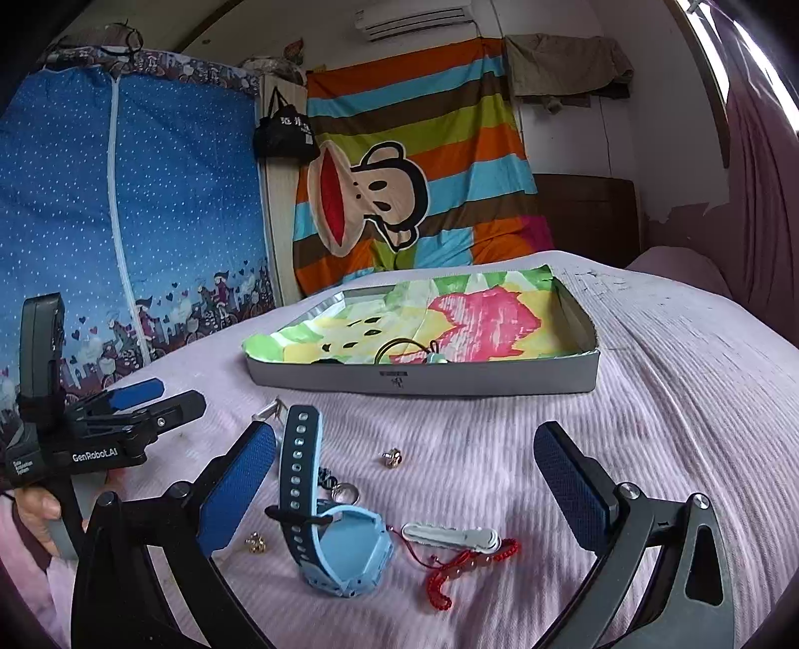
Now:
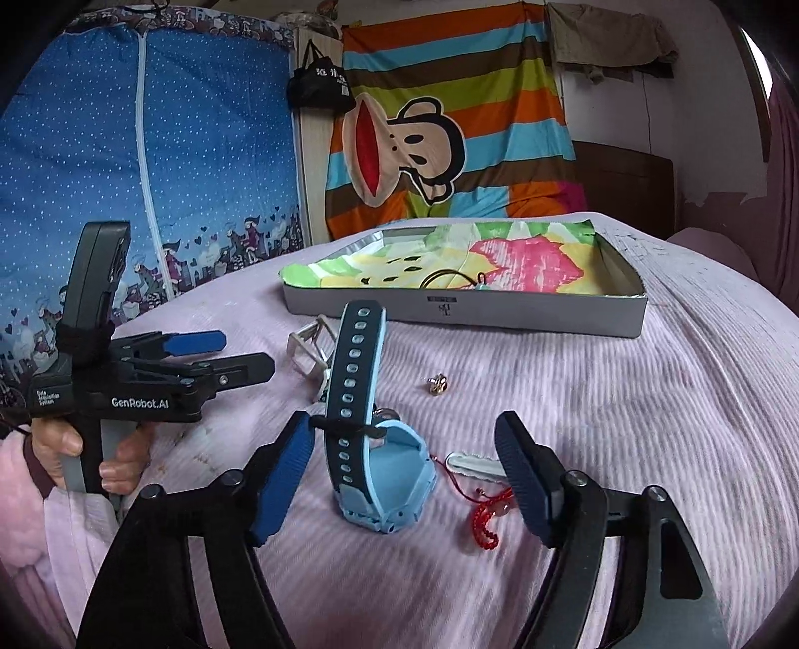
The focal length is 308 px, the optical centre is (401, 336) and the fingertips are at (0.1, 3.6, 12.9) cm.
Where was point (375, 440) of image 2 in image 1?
[322, 527]
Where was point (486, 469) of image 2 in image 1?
[439, 537]
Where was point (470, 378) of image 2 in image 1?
[423, 450]
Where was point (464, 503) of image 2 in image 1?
[419, 569]
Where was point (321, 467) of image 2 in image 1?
[284, 544]
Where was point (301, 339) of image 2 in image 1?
[263, 420]
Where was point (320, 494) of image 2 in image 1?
[289, 564]
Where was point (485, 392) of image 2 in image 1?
[438, 463]
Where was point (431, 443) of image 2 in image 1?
[387, 514]
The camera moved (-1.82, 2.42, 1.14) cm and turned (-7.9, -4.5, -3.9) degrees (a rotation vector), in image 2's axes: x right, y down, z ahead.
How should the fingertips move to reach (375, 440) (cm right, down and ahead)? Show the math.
In image 1: (322, 527)
Lens distortion: too large to triangulate
Estimated depth ≈ 16.5 cm
Right of the camera ≈ -1.5 cm
Down from the camera ≈ 5.8 cm
From the fingertips = (right, down, depth) − fingertips = (-1.5, 5.8, 16.5) − (0.1, 3.6, 12.9) = (-1.6, 2.2, 3.6) cm
Between the fingers? no
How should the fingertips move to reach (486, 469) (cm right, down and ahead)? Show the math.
In image 1: (439, 537)
Lens distortion: too large to triangulate
Estimated depth ≈ 14.5 cm
Right of the camera ≈ 4.4 cm
Down from the camera ≈ 6.9 cm
From the fingertips = (right, down, depth) − fingertips = (4.4, 6.9, 14.5) − (0.1, 3.6, 12.9) = (4.3, 3.3, 1.6) cm
Between the fingers? no
